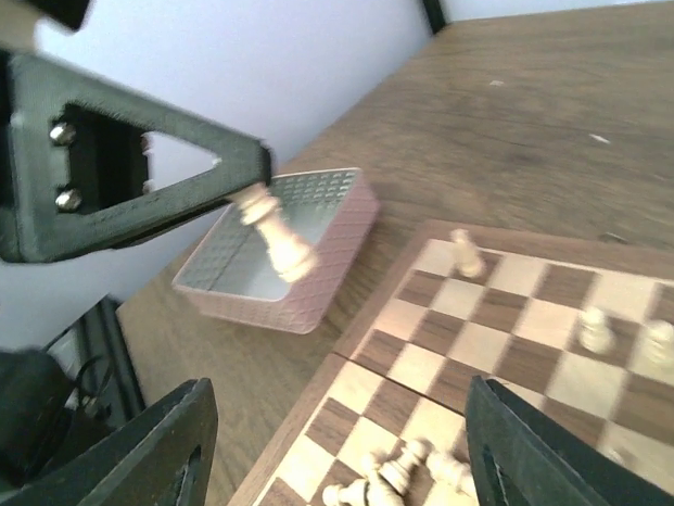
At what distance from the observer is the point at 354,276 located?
0.403 m

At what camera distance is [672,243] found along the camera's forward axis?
28.0 cm

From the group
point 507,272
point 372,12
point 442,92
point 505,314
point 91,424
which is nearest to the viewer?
point 505,314

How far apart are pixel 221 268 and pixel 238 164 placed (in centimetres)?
37.5

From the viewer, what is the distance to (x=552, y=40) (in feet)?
1.728

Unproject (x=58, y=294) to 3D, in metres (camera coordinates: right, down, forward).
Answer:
(-0.394, 0.059, 0.589)

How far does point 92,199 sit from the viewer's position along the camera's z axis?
5.81 inches

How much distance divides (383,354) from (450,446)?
0.079 metres

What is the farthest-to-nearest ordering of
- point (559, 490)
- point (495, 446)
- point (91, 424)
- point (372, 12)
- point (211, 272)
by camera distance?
1. point (372, 12)
2. point (211, 272)
3. point (91, 424)
4. point (495, 446)
5. point (559, 490)

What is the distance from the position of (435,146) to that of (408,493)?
0.369m

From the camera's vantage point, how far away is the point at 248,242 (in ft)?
1.737

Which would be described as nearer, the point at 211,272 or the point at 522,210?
the point at 522,210

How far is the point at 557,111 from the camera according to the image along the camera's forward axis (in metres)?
0.429

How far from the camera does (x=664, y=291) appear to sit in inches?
9.34

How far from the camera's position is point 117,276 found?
0.625 metres

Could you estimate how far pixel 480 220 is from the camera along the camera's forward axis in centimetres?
37.6

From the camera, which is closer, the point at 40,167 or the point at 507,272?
the point at 40,167

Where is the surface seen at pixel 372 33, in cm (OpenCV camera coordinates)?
(6.2, -37.9, 72.6)

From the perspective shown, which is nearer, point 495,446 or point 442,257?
point 495,446

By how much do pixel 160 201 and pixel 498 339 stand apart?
0.701 feet

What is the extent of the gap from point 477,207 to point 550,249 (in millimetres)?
106

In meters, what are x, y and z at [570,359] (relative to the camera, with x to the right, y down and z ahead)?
(0.130, 0.060, 0.236)

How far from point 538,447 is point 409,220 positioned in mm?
363
